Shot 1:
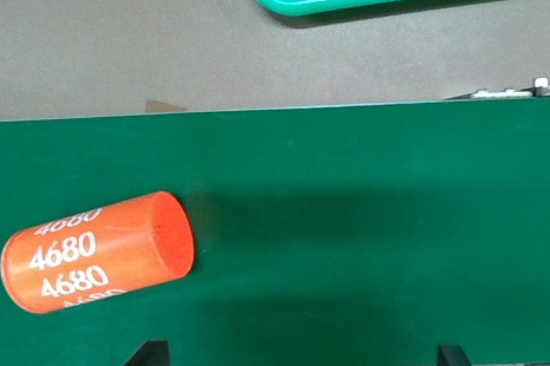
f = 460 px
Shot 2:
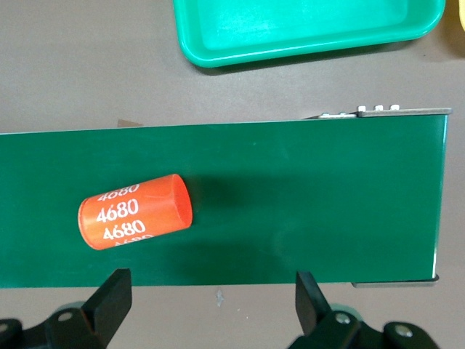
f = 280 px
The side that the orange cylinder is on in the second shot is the left.
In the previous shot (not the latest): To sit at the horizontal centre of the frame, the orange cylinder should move right.
